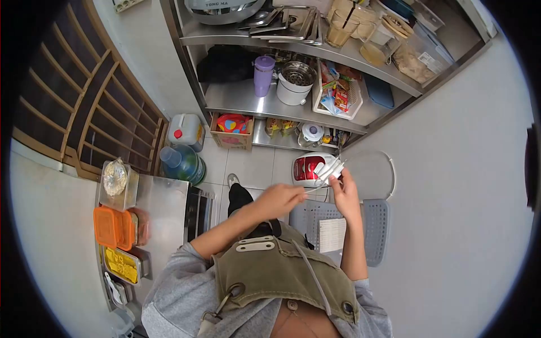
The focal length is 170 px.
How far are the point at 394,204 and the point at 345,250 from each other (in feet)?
1.707

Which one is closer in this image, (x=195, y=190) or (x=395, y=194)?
(x=395, y=194)

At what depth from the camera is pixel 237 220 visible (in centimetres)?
36.0

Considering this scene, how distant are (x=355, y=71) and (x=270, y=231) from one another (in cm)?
81.1

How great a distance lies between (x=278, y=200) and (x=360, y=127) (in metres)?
0.806

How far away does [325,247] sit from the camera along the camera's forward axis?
37.15 inches

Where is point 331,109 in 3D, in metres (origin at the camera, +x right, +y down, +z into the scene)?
(0.287, -0.289, 0.798)

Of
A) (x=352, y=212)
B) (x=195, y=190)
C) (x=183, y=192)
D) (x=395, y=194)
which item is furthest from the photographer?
(x=195, y=190)

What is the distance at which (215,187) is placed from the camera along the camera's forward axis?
136.6 cm

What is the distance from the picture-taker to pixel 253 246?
26.5cm

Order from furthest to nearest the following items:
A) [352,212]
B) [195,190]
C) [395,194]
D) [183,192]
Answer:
1. [195,190]
2. [395,194]
3. [183,192]
4. [352,212]

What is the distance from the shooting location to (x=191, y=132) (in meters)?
1.125

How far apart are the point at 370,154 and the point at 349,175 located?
67.1 centimetres

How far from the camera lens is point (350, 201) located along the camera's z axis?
338mm

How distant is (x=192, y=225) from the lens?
2.965 feet

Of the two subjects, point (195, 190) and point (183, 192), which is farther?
point (195, 190)

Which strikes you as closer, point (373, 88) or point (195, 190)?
point (373, 88)

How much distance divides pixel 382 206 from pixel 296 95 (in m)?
0.720

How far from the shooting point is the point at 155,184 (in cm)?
61.9

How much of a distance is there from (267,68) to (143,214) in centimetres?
86.4

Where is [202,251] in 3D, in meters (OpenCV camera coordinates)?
(-0.161, 0.187, 0.328)

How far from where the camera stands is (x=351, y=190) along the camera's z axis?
1.123ft

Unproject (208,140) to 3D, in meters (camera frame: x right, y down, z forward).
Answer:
(-0.602, -0.243, 1.485)
